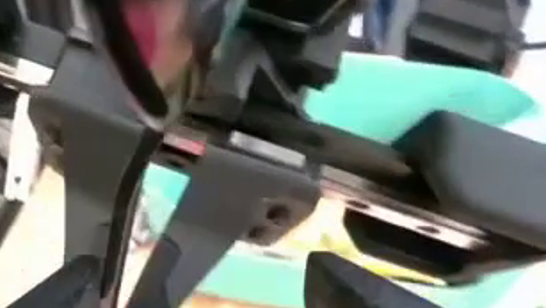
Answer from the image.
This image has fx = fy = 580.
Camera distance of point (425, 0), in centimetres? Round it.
It's 46 cm away.
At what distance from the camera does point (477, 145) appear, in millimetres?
Its depth is about 140 mm.
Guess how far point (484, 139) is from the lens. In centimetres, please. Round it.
About 14 cm from the camera.
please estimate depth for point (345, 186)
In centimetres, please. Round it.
Depth: 15 cm.
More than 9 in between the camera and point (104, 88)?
No
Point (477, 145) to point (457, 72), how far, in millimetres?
Looks like 354 mm.
